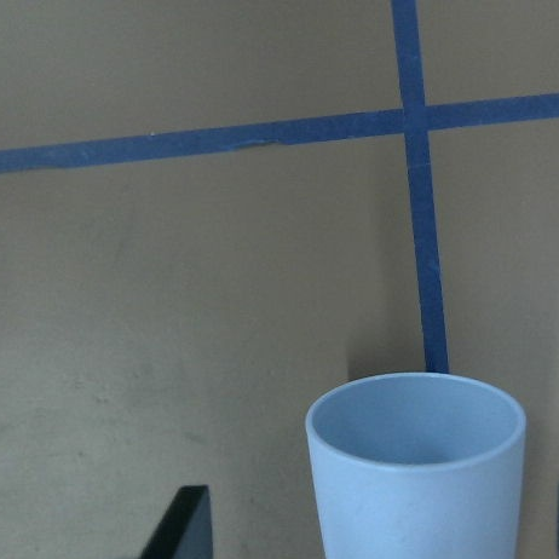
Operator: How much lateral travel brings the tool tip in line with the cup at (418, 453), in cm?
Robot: right by 2.0
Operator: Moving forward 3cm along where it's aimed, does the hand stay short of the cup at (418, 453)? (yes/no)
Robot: Yes
